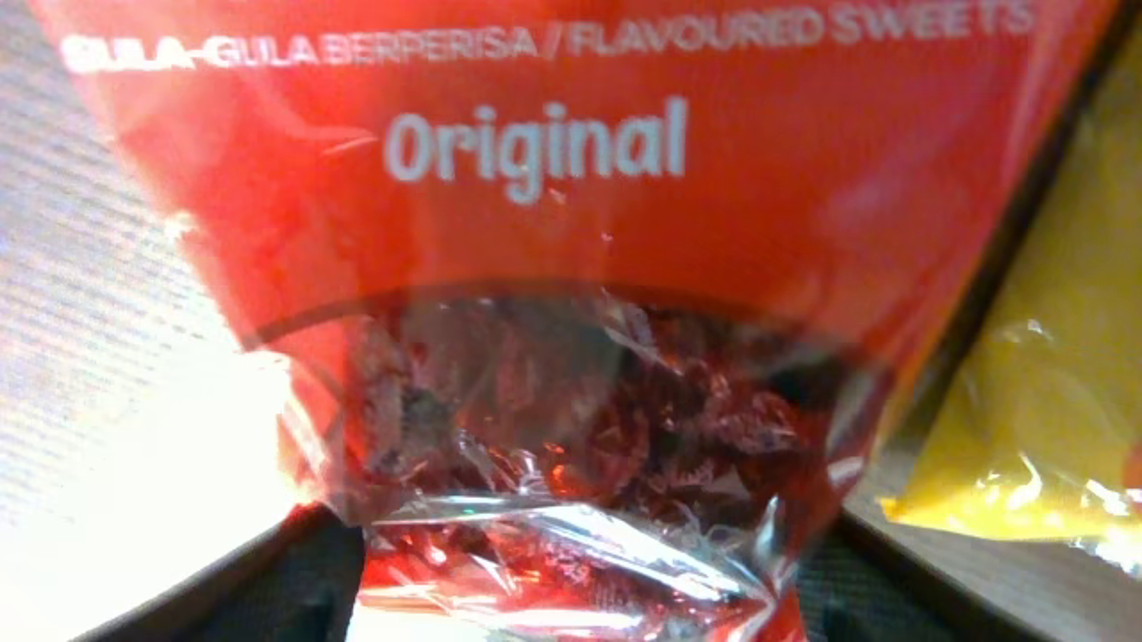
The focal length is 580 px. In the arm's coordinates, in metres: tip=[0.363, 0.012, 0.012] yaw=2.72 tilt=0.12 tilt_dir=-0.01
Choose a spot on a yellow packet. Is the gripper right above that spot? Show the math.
Yellow packet: pixel (1028, 466)
Where the gripper would land: (569, 526)
Offset right in the picture ≈ 0.064 m
Offset up in the picture ≈ 0.020 m
Picture right, in the arm's axes = (cos(yaw), sin(yaw)) = (cos(2.72), sin(2.72)) = (-0.912, 0.409)
Picture up, in the arm's axes = (-sin(yaw), cos(yaw)) = (-0.409, -0.912)
Move = offset right * picture right + offset up * picture up = 0.064 * (-0.912, 0.409) + 0.020 * (-0.409, -0.912) = (-0.067, 0.008) m
Goal = tip + move = (0.363, 0.012) + (-0.067, 0.008) = (0.296, 0.020) m
Distance to move = sqrt((-0.067)^2 + 0.008^2) = 0.067 m
Lined up (within 0.02 m)? 0.067 >= 0.02, so no
